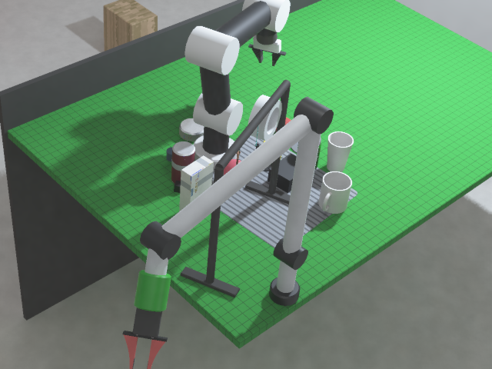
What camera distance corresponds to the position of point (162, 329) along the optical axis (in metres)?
3.35

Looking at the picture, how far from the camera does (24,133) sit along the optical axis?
274.9 cm

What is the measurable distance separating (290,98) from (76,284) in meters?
1.12

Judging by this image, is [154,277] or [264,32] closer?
[154,277]

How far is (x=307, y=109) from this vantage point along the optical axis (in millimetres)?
1924

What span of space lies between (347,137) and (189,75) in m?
0.66

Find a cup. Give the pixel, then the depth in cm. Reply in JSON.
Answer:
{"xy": [338, 151], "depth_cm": 266.1}

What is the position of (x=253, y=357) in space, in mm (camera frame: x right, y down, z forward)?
(27, 637, 3282)

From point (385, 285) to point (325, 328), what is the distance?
1.176 feet

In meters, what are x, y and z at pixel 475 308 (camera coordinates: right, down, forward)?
(0.918, 0.497, 3.559)

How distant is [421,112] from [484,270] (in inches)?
40.21

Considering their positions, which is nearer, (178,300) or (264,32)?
(264,32)

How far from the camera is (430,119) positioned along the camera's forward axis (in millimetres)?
2986

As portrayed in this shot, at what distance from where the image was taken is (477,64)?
3.27 m

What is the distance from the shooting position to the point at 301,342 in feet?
11.00

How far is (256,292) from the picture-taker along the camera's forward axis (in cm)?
232.8

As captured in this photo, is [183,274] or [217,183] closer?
[217,183]

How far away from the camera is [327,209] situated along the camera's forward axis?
2.58 meters

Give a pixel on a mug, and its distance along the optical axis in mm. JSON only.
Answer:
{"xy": [334, 192], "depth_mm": 2534}
